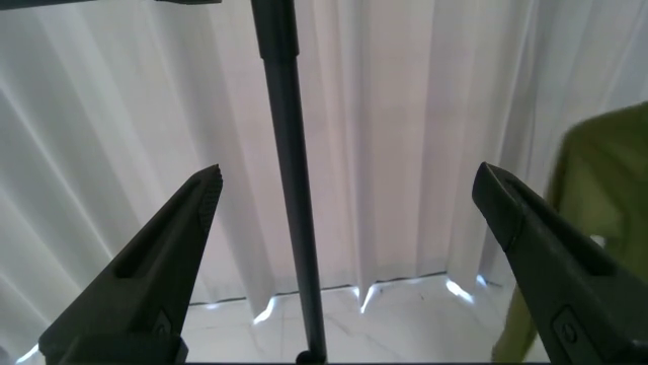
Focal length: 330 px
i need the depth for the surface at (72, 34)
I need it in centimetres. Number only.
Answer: 78.4
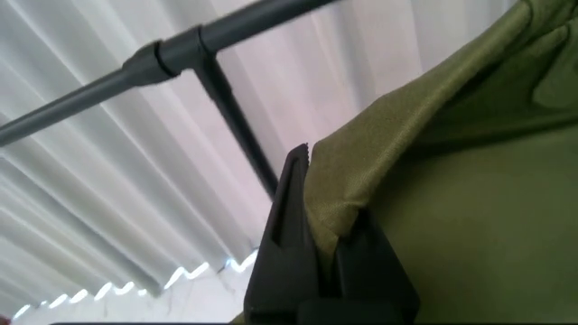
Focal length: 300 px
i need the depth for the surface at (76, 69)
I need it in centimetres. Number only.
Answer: 100.9
